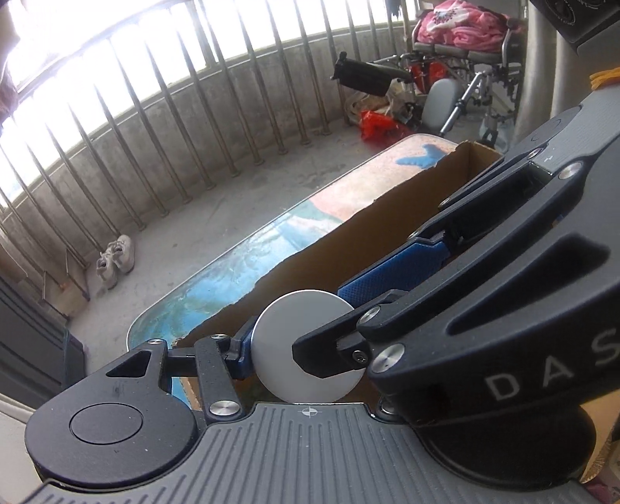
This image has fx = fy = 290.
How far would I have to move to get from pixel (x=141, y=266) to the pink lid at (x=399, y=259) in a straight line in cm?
There isn't a pink lid in this view.

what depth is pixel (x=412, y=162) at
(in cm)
I'd say 41.5 centimeters.

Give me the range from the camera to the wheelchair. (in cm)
Approximately 81.5 centimeters.

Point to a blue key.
I can't find the blue key in this picture.

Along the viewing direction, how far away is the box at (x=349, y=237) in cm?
Somewhere near 19.8 centimeters.

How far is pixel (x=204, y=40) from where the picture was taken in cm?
The depth is 97.8 centimeters.

